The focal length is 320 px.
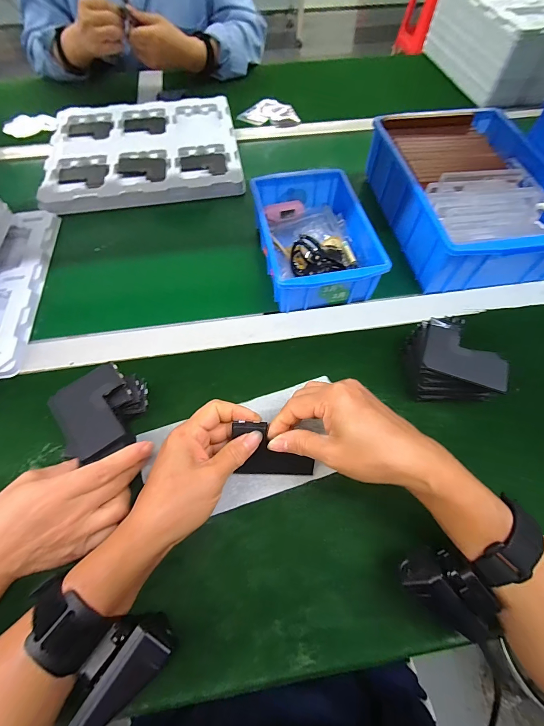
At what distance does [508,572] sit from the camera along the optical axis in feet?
0.711

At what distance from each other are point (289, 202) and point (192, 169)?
7.69 inches

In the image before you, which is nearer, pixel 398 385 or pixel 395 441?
pixel 395 441

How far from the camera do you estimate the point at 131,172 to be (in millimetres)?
532

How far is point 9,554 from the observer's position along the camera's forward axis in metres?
0.239

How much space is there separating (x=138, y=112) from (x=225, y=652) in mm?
820

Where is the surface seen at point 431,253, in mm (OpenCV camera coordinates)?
(193, -132, 390)

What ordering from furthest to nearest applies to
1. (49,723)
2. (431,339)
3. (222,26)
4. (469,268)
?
(222,26)
(469,268)
(431,339)
(49,723)

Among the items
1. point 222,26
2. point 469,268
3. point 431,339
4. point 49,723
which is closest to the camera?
point 49,723

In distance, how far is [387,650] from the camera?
24.7 cm

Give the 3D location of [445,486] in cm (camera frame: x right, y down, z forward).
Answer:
(11.8, 8.3, 21.9)

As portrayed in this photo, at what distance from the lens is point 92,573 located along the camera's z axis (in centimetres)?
22.0

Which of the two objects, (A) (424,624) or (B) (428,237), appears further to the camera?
(B) (428,237)

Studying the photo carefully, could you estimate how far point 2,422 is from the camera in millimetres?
340

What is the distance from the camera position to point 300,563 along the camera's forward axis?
278mm

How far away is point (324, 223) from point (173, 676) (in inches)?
19.99

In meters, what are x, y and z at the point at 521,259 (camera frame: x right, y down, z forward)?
(0.296, -0.123, 0.383)

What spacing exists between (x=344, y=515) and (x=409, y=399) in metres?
0.139

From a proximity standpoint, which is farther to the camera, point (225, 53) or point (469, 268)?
point (225, 53)

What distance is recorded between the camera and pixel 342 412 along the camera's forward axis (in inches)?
9.24

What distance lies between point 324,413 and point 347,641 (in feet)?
0.584

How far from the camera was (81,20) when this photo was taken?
0.578 m

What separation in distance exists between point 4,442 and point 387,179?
23.17 inches
